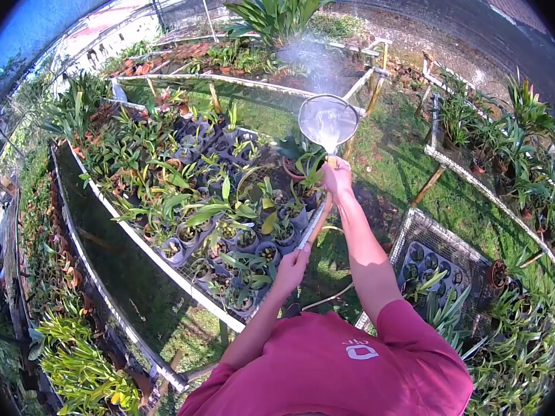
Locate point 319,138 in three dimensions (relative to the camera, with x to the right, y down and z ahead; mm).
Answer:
(139, -230, 671)

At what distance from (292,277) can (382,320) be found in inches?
9.25

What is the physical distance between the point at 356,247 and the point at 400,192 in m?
1.524

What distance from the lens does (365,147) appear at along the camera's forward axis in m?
1.863

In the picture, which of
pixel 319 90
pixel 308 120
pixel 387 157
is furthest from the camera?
pixel 387 157

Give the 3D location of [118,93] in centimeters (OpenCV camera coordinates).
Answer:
(-259.3, -189.6, 239.0)

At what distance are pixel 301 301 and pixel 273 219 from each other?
75.6 cm

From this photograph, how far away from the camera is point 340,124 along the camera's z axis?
2.075 ft

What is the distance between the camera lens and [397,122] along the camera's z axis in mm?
1994

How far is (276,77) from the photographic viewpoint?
4.712 feet

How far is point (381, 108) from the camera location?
2.074 meters

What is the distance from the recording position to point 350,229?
469mm

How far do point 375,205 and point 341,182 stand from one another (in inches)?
51.48

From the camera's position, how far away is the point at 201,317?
4.321ft

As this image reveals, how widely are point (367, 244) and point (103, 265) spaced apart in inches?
83.90

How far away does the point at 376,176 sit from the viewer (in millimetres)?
1738

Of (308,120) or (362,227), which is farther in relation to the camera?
(308,120)

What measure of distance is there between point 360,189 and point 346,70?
3.377ft

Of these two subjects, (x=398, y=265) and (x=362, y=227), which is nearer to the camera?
(x=362, y=227)

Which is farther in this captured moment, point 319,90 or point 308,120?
point 319,90

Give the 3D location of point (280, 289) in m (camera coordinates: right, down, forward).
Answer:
(0.008, 0.188, 0.467)

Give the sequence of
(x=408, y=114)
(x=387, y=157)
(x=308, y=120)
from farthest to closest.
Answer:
(x=408, y=114), (x=387, y=157), (x=308, y=120)

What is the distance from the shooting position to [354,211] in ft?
1.520
